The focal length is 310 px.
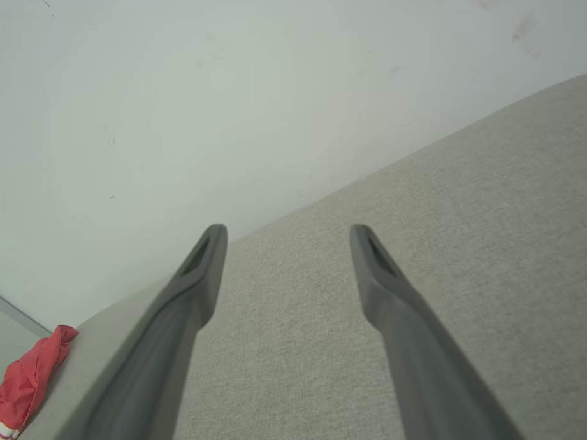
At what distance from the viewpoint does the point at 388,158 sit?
24.39 inches

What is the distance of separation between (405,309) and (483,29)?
0.61 metres

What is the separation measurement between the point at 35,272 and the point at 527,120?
115.2 cm

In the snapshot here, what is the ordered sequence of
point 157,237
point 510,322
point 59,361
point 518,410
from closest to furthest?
point 518,410 → point 510,322 → point 59,361 → point 157,237

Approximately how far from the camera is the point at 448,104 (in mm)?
561

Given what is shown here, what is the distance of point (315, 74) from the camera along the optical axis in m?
0.55

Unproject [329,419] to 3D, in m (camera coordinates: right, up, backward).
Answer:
(0.024, -0.132, -0.205)

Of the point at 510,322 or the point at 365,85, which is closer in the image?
the point at 510,322

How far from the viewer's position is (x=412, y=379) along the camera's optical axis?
63mm

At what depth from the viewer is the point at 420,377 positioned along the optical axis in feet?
0.20

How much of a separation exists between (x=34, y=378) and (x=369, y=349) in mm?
529

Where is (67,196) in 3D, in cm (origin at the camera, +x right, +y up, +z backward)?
(-53.6, 5.6, -71.3)

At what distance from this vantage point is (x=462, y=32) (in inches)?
19.74

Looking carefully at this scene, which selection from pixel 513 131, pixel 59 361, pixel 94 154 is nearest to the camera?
pixel 513 131

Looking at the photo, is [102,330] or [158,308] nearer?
[158,308]

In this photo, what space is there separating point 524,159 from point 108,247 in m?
0.86

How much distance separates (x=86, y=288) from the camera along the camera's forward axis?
0.87m

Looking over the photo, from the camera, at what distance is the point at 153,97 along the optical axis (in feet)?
1.92

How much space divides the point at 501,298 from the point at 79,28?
0.74m

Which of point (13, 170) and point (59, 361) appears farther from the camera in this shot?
point (13, 170)

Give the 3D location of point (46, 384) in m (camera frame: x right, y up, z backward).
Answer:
(-0.379, -0.253, -0.453)

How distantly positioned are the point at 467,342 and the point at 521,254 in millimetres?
78

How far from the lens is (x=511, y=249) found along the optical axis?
0.23 metres
